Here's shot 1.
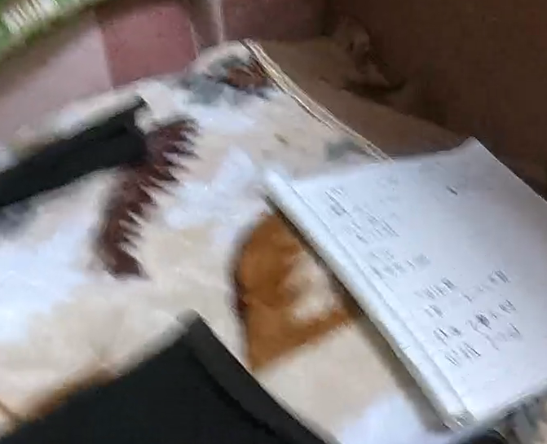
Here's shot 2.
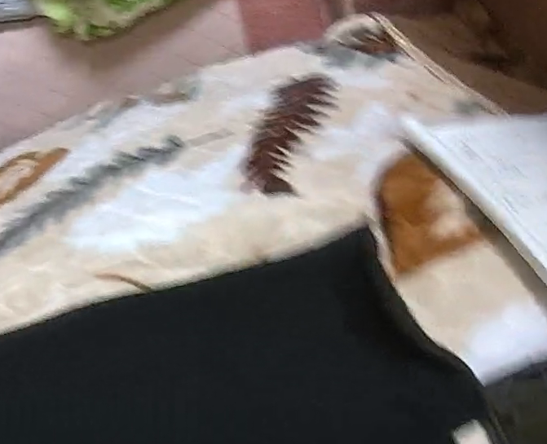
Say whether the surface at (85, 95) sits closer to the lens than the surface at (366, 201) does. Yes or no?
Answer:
No.
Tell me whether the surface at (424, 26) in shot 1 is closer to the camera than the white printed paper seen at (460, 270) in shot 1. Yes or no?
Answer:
No.
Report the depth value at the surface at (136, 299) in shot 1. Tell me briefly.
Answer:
Estimated at 24.7 centimeters.
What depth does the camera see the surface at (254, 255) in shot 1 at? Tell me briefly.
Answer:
Close to 27.2 centimeters.
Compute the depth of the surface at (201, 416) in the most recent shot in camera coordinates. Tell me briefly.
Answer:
16.6 centimeters, roughly.
